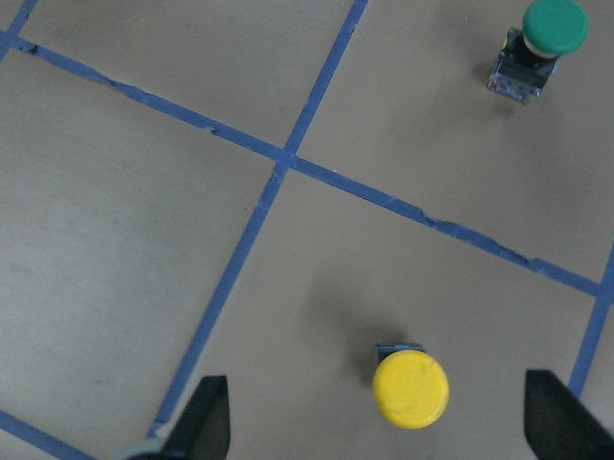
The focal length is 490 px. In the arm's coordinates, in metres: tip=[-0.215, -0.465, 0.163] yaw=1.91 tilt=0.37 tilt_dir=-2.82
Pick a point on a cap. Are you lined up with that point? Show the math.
Cap: pixel (411, 386)
Where the gripper would land: (356, 360)
Gap right in the picture ≈ 0.025 m
Gap up in the picture ≈ -0.010 m
Picture right, in the arm's axes = (cos(yaw), sin(yaw)) = (cos(1.91), sin(1.91)) = (-0.333, 0.943)
Picture up, in the arm's axes = (-sin(yaw), cos(yaw)) = (-0.943, -0.333)
Move = gap right × picture right + gap up × picture up = 0.025 × (-0.333, 0.943) + (-0.010) × (-0.943, -0.333) = (0.001, 0.027) m
New position = tip + move = (-0.215, -0.465) + (0.001, 0.027) = (-0.214, -0.438) m
Distance to move = √(0.001² + 0.027²) = 0.027 m
Lined up (within 0.02 m)? 0.027 ≥ 0.02, so no
